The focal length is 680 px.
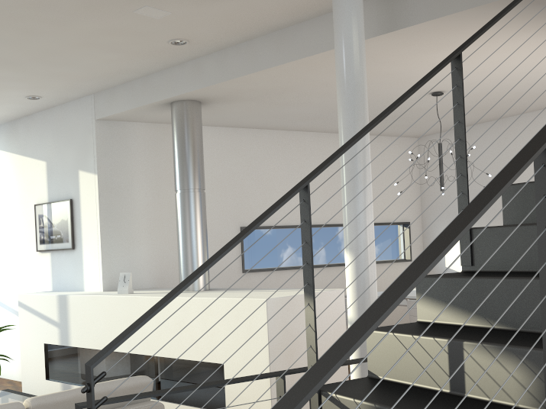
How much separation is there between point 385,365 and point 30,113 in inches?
182

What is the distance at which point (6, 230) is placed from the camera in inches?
246

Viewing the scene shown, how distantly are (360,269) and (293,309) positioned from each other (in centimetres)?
78

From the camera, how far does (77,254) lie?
5.46 meters

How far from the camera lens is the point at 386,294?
1219 millimetres

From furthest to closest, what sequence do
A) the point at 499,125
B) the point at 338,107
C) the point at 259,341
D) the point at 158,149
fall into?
1. the point at 499,125
2. the point at 158,149
3. the point at 259,341
4. the point at 338,107

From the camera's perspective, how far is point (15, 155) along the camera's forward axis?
6125 mm

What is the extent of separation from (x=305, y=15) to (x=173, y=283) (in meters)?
2.62

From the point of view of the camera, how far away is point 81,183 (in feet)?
17.8

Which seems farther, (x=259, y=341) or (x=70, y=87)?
(x=70, y=87)

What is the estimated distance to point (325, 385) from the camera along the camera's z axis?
86.4 inches

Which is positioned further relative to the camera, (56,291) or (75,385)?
(56,291)

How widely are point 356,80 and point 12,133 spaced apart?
401cm

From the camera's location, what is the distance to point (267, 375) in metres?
2.18

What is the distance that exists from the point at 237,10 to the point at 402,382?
2294mm

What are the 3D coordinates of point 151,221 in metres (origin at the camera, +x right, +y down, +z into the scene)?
(-1.00, 0.14, 5.51)

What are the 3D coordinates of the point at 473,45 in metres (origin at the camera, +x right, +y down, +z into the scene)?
(1.11, -0.88, 3.90)

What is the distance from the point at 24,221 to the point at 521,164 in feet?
17.6

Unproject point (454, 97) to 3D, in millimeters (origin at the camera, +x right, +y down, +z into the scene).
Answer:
(686, -404, 2632)

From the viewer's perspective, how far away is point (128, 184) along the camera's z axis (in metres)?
5.43

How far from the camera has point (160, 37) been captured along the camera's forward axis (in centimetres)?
405

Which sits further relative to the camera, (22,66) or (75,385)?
(75,385)

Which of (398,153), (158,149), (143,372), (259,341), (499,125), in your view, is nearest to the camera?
(259,341)
